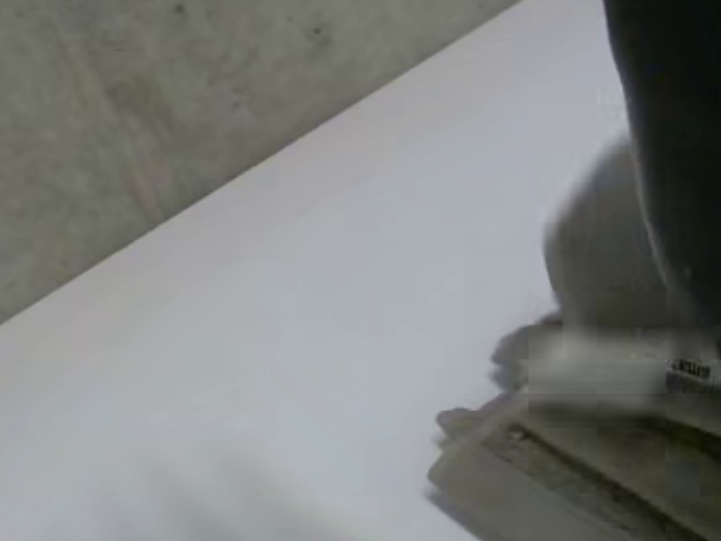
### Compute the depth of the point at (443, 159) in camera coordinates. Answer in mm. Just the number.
596

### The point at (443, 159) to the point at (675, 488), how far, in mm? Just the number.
381

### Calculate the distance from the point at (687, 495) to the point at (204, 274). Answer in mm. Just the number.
388

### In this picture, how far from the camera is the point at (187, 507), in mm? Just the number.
363

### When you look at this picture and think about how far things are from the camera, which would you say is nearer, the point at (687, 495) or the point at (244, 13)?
point at (687, 495)

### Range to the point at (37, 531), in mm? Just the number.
382

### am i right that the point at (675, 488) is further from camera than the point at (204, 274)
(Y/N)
N.

